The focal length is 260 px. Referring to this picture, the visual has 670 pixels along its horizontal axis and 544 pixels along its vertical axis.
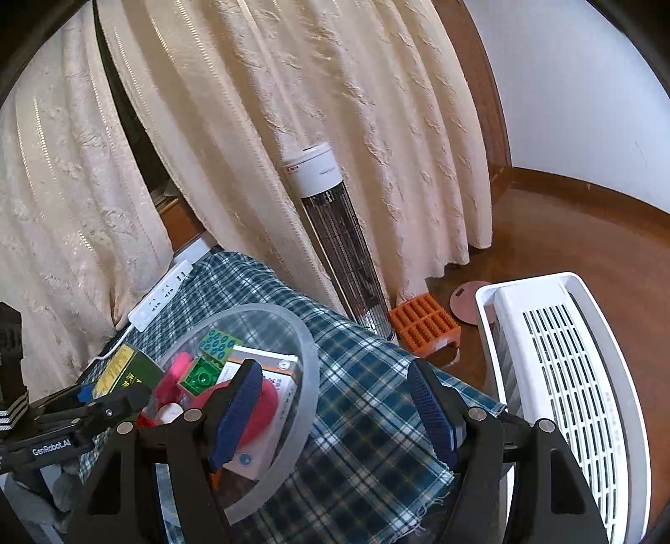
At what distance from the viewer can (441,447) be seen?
0.065 meters

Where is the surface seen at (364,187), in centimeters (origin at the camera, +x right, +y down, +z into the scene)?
(8.4, -32.7, 74.2)

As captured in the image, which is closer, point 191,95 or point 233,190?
point 191,95

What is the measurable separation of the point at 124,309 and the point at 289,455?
22.08 inches

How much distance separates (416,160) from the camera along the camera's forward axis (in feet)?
2.667

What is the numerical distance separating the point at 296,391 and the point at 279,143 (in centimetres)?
54.5

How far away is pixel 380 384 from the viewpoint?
0.171 meters

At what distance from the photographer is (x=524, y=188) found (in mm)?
1604

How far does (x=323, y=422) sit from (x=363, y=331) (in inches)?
3.50

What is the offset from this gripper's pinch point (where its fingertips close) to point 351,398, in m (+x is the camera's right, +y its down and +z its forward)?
(0.009, 0.037, 0.042)

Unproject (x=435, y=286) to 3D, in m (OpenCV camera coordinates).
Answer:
(0.482, -0.038, 1.199)

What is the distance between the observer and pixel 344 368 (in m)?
0.193

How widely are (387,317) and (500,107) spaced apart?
199.2 cm

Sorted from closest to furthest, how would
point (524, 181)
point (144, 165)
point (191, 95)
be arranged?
point (191, 95), point (144, 165), point (524, 181)

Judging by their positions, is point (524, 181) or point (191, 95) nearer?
point (191, 95)

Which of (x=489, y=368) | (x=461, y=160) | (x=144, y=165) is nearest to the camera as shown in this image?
(x=489, y=368)

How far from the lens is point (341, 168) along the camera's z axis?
0.695 m

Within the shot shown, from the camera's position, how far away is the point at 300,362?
19.2cm

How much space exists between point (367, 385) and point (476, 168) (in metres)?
1.162

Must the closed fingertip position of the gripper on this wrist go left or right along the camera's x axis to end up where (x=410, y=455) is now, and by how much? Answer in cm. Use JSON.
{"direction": "right", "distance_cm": 4.1}

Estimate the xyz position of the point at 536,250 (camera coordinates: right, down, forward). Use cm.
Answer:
(111.8, -24.6, 111.7)

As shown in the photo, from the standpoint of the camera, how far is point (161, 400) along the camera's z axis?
197 mm

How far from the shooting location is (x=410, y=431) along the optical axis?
13.6 centimetres

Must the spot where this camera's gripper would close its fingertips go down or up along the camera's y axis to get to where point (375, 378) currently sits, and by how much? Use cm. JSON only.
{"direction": "down", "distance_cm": 2.4}

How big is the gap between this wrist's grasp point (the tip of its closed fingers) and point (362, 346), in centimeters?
7.9

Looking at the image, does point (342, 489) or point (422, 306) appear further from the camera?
point (422, 306)

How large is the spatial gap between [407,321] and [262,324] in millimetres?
795
